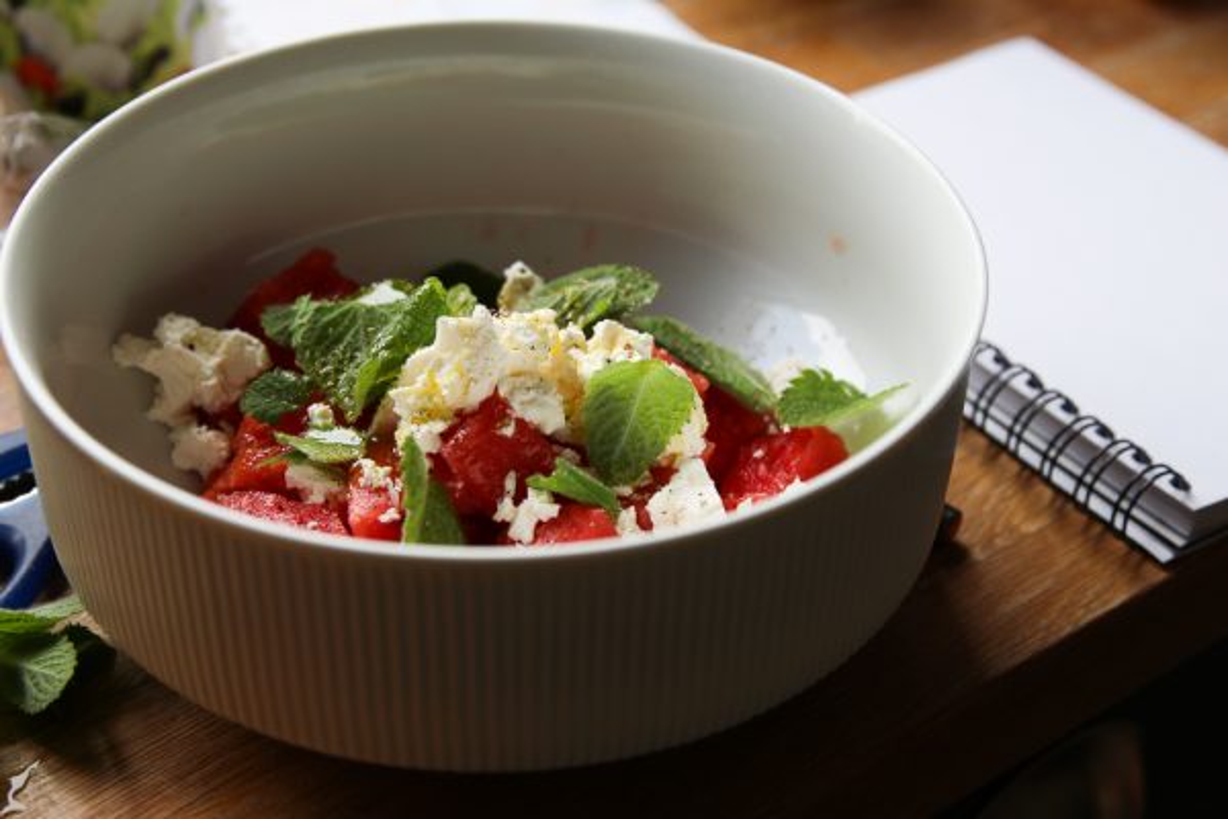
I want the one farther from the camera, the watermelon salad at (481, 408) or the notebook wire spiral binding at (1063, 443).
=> The notebook wire spiral binding
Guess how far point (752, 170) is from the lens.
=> 59.8 cm
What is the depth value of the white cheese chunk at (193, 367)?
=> 54.9 cm
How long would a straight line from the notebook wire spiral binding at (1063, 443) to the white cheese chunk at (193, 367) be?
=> 21.3 cm
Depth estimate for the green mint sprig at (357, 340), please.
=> 54.2 cm
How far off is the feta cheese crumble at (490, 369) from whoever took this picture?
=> 51.1 cm
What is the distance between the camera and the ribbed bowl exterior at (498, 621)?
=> 44.5 cm
